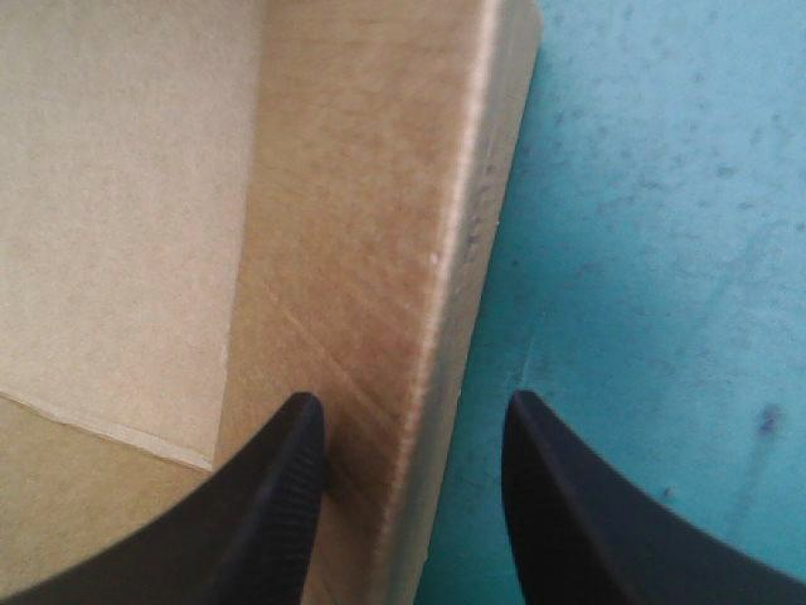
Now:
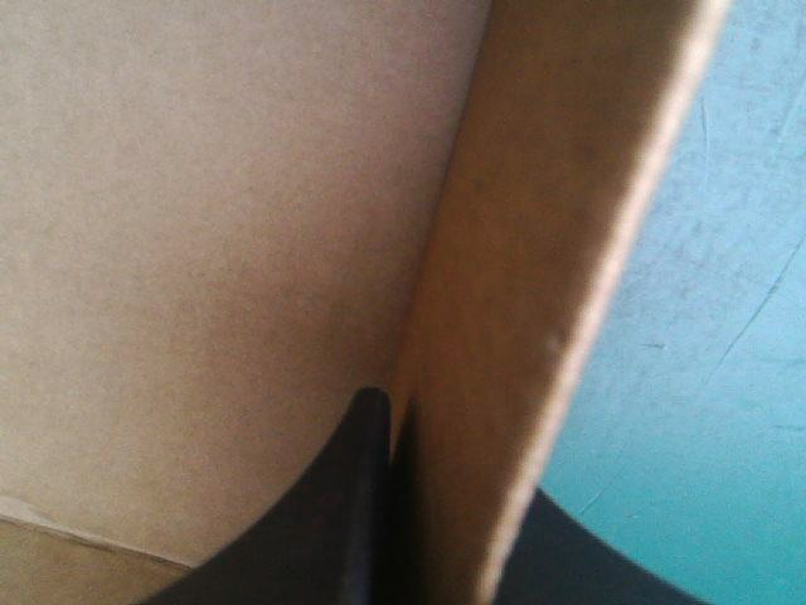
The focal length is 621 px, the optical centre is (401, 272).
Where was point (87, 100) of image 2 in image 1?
[62, 393]
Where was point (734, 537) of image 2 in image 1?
out of view
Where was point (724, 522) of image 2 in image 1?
out of view
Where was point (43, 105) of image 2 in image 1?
[42, 397]
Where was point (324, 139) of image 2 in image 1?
[189, 407]
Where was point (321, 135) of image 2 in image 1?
[187, 405]
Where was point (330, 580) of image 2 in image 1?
on the gripper
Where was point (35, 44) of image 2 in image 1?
[36, 363]
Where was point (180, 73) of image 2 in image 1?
[106, 373]
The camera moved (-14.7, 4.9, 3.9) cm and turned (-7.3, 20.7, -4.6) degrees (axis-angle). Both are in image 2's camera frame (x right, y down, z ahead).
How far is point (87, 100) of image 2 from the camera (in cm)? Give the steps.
In image 1: (62, 393)
Lens distortion: small
Without the rotation = (62, 393) rotated by (7.3, -20.7, 4.6) degrees = (-320, 292)
Disparity in x = -320 - 87 = -407 px
Pixels from centre = -320 - 401 = -721 px
Depth = (focal length * move right - pixels from centre * move ahead) / disparity = (621 * (-14.7) - (-721) * 3.9) / (-407) = (-9128.7 - (-2811.9)) / (-407) = -6316.8 / (-407) = 15.5 cm
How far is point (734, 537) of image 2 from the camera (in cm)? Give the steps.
In image 1: out of view, so can't triangulate
Depth by eye ≈ 20.3 cm
